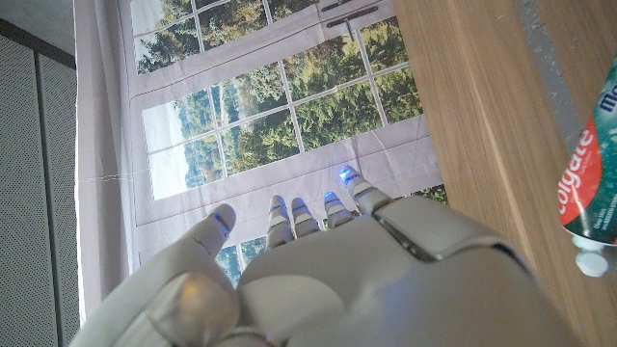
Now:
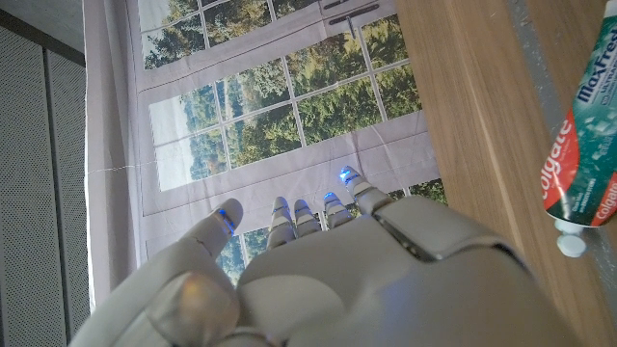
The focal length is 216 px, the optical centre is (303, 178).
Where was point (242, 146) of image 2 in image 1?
[238, 152]
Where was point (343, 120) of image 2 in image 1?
[343, 125]
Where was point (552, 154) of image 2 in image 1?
[571, 167]
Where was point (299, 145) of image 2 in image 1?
[297, 151]
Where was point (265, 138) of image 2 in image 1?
[262, 144]
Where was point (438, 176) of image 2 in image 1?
[441, 182]
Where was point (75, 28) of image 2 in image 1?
[67, 31]
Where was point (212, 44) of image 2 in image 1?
[207, 48]
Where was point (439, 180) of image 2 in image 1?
[442, 186]
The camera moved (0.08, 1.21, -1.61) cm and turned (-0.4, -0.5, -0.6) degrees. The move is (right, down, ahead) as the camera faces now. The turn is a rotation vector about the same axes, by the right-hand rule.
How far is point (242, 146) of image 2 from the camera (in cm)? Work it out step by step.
Match in image 1: (238, 152)
Lens distortion: small
Without the rotation = (238, 152) rotated by (0.4, 0.5, 0.6) degrees = (240, 150)
Disparity in y = 150 - 146 = 4 px, too small to triangulate
Depth by eye: about 54.8 cm
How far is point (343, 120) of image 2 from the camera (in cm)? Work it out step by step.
Match in image 1: (343, 125)
Lens distortion: small
Without the rotation = (343, 125) rotated by (0.4, 0.5, 0.6) degrees = (346, 124)
Disparity in y = 124 - 120 = 4 px, too small to triangulate
Depth by eye: about 51.8 cm
